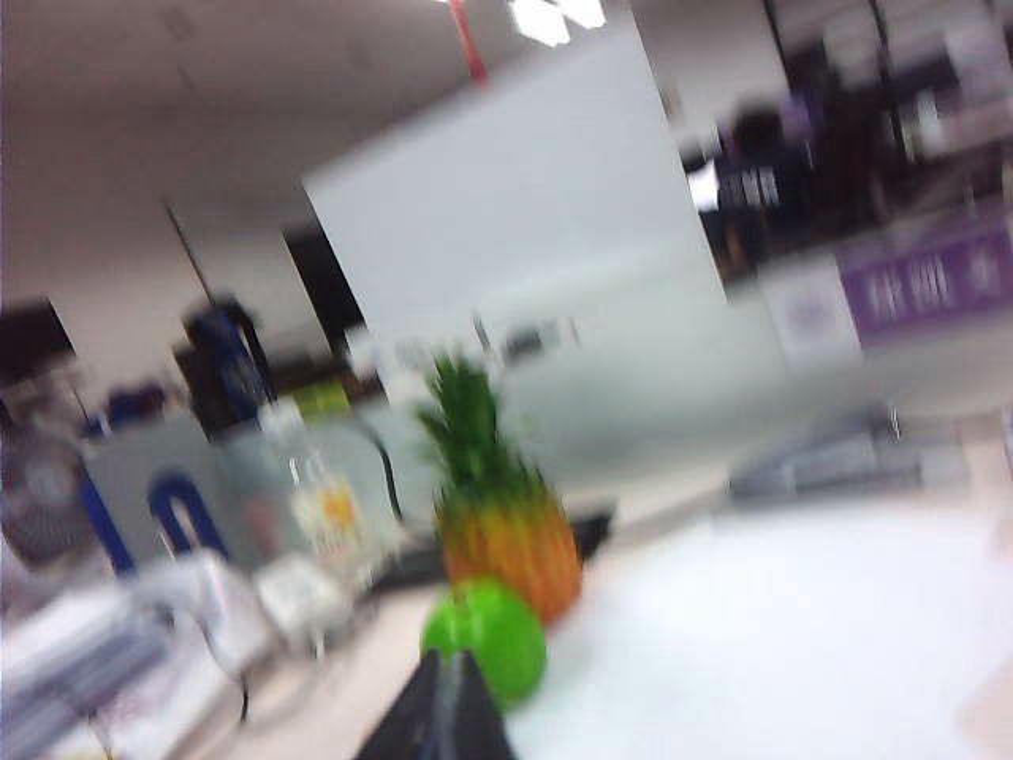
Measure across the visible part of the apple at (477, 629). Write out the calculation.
Real span ≈ 8.0 cm
Endpoints: (438, 600), (541, 676)
Span in the image = √((541 − 438)² + (676 − 600)²) = 128 px
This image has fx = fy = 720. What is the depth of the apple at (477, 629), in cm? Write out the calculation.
Depth = focal length × real span / span in the image = 720 × 8.0 / 128 = 45.0 cm
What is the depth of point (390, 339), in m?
1.042
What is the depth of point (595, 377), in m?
0.707
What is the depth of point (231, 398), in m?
1.023
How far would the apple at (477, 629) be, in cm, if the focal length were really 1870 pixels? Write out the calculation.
Depth = focal length × real span / span in the image = 1870 × 8.0 / 128 = 116.9 cm
